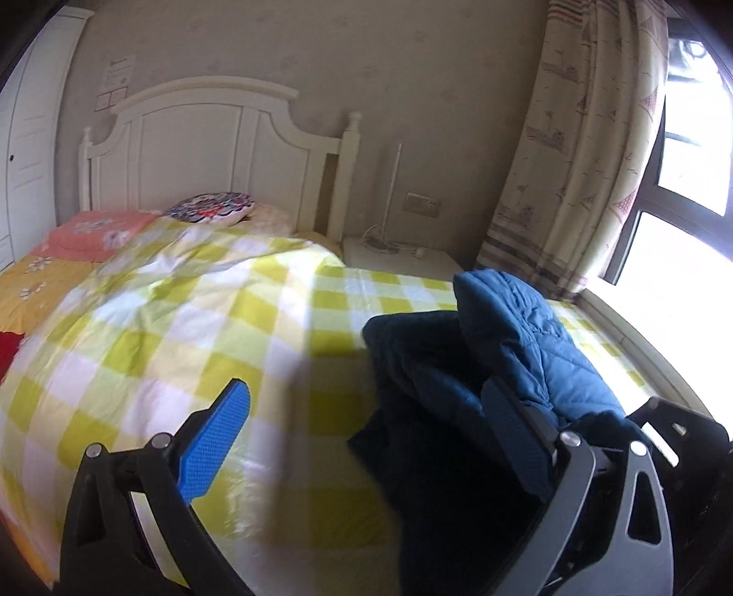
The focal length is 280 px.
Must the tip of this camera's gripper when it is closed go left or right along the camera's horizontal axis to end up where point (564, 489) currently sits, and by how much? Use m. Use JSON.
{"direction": "right", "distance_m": 0.048}

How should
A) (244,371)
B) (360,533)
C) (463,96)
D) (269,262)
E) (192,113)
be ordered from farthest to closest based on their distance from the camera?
(463,96), (192,113), (269,262), (244,371), (360,533)

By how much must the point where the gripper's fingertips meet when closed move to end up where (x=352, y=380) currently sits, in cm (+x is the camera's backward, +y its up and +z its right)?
(-17.8, -5.2, -1.3)

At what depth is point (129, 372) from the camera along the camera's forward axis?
180 mm

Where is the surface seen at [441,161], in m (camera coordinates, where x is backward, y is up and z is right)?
(-1.134, 0.636, 0.346)

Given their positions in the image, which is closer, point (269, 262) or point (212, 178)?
point (269, 262)

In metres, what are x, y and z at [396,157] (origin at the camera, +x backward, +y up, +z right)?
(-1.095, 0.620, 0.135)

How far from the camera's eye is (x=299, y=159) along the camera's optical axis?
1036mm

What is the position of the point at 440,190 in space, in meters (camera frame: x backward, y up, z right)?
(-1.203, 0.515, 0.347)

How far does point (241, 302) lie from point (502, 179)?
1.343 meters

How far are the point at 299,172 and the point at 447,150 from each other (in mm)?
661

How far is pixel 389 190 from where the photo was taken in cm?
114.7

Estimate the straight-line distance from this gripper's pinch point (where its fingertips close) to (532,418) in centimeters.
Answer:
7.8

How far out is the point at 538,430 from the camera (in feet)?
0.227

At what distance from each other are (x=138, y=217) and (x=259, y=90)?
2.408 feet

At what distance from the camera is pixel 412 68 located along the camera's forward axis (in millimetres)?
902

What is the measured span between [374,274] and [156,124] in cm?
122.9

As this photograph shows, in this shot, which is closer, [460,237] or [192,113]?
[192,113]

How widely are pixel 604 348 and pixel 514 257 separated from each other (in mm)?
604

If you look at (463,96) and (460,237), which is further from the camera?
(460,237)

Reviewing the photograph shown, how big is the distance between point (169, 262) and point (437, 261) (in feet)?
3.451

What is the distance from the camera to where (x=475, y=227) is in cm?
130.8

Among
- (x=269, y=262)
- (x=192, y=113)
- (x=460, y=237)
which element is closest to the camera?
(x=269, y=262)

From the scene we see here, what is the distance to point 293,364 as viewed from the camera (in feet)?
0.961

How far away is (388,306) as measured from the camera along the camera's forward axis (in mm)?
469

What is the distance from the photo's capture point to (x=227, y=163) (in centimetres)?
99.1

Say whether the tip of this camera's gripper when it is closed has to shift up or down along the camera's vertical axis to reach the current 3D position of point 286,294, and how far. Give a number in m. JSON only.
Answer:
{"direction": "up", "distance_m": 0.047}
